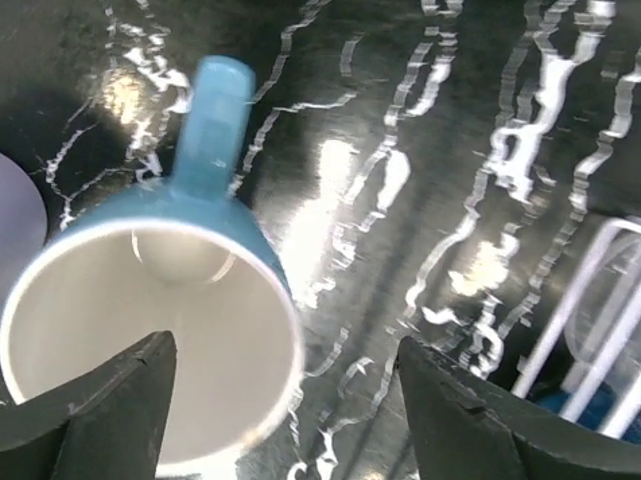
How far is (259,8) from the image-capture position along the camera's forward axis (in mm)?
208

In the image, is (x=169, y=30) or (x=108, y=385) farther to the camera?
(x=169, y=30)

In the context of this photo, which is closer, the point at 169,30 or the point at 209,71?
the point at 209,71

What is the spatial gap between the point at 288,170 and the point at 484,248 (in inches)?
4.06

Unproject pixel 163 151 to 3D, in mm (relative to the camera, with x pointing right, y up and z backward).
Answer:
(-67, 37, -222)

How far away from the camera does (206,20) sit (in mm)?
207

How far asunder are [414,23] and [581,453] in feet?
0.63

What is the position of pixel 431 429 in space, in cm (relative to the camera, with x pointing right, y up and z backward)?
(2.4, -4.1, -11.1)

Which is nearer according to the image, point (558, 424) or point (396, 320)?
point (558, 424)

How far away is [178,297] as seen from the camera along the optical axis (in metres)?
0.24

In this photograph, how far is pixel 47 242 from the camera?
22.8 cm

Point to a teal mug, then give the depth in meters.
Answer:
(186, 316), 0.227 meters

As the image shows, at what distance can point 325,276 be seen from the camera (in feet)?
0.83

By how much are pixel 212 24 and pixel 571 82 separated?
0.508 ft

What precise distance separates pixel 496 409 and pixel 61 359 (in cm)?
12.6

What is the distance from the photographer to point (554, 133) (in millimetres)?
244

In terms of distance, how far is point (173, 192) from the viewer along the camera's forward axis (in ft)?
0.47

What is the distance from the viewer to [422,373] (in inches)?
4.69
